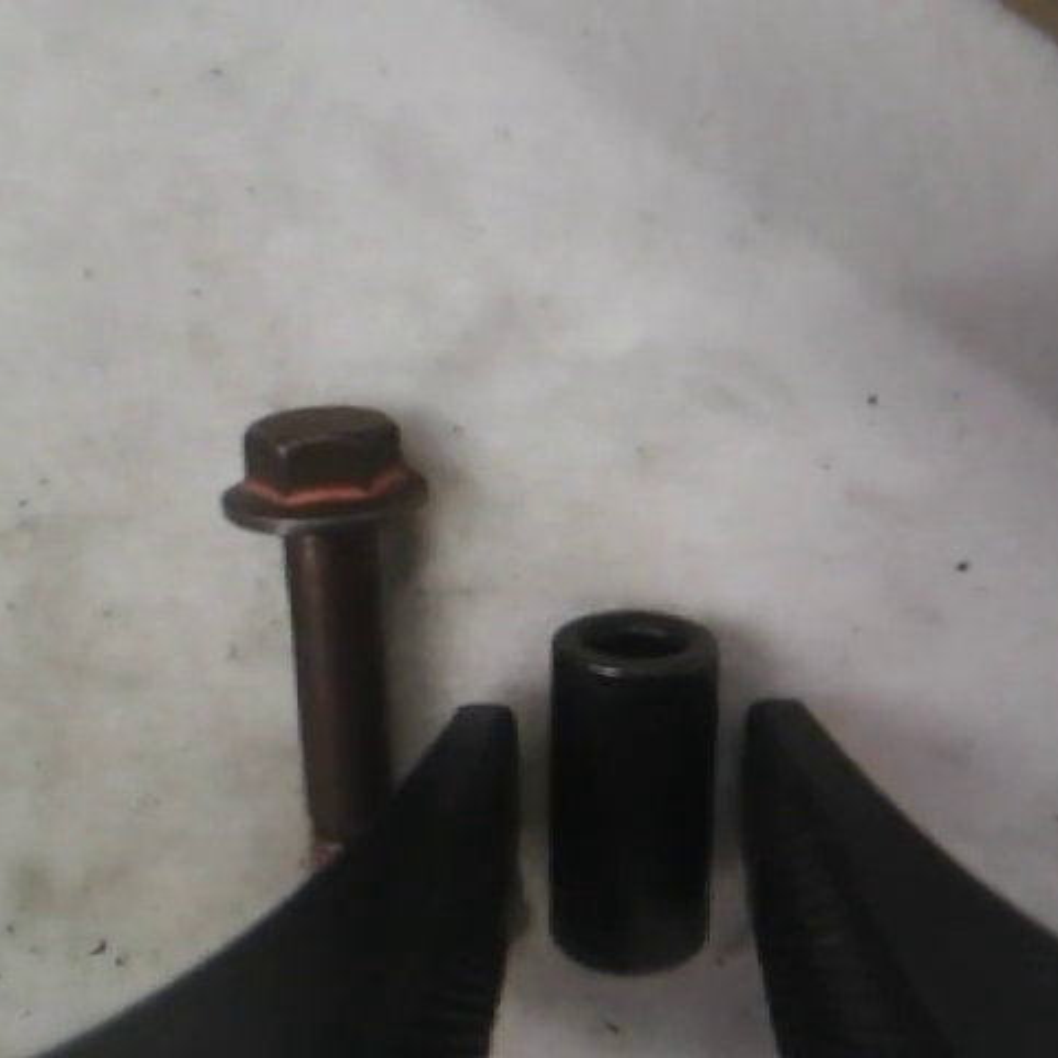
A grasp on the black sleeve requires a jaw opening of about 18 millimetres.
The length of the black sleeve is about 38 millimetres.
